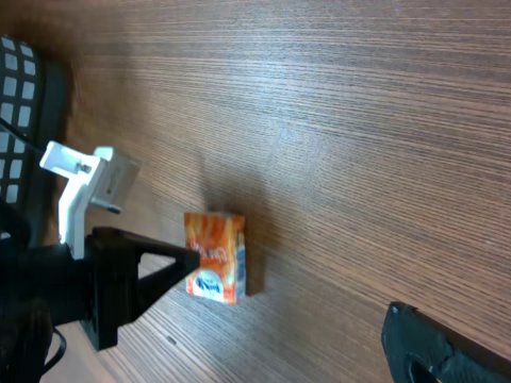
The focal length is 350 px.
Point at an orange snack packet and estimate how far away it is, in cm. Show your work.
Position in the image: (214, 230)
Opposite edges: (214, 213), (216, 300)
Span in the image = sqrt((216 - 214)^2 + (300 - 213)^2) = 87 px
True span ≈ 7.3 cm
Depth = focal length * true span / span in the image = 350 * 7.3 / 87 = 29.4 cm
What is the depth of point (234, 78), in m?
0.302
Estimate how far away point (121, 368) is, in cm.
40.6
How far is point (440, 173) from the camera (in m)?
0.210
